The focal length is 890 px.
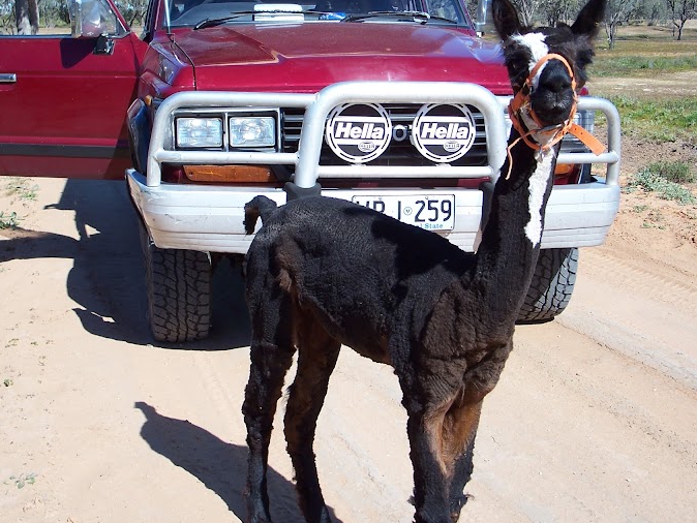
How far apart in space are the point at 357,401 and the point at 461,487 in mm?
1709

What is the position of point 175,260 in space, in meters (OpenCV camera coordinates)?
(-0.98, 0.00, 5.02)

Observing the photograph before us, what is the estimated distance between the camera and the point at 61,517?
362 cm

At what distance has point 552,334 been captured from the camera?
5677mm

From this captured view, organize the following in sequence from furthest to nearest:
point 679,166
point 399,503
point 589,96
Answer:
point 679,166 > point 589,96 > point 399,503

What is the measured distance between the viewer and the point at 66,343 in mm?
5391

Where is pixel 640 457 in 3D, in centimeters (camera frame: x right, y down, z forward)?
(132, 88, 416)

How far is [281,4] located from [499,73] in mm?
1919

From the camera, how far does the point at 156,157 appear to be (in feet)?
14.3

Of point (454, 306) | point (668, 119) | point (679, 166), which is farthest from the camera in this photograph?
point (668, 119)

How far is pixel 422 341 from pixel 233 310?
3.53 meters

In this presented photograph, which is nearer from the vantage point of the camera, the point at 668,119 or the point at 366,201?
the point at 366,201

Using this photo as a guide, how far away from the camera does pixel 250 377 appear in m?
3.55

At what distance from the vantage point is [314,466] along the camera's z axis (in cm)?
357

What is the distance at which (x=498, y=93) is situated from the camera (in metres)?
4.67

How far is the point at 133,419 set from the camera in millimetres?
4472

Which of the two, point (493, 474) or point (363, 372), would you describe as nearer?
point (493, 474)

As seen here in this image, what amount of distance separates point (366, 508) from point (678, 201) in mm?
6285

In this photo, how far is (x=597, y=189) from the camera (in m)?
4.74

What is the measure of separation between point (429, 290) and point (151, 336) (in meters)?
3.14

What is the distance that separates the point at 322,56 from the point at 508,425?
6.87 ft

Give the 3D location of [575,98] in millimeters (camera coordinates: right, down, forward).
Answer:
(607, -437, 2410)

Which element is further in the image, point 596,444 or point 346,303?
point 596,444
